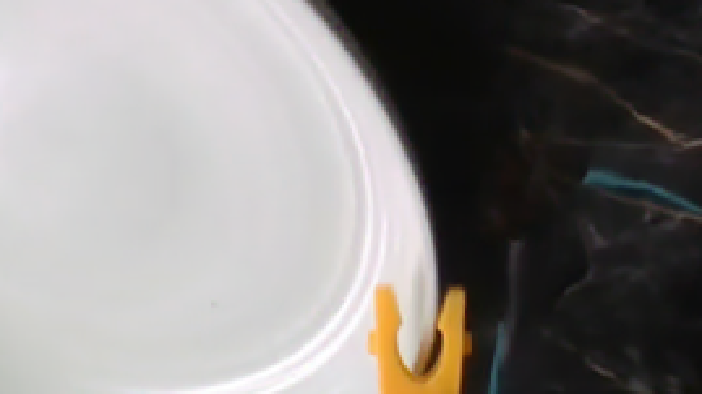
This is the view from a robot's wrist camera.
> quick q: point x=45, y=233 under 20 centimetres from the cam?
No.
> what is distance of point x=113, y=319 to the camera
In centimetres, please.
Point x=113, y=319 sits about 33.4 centimetres away.
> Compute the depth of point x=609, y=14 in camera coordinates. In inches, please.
About 9.3 inches.
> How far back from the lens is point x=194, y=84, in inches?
Estimated at 10.9 inches.
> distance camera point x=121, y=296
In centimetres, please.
The depth is 32.8 centimetres.
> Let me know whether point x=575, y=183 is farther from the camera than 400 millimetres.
No.
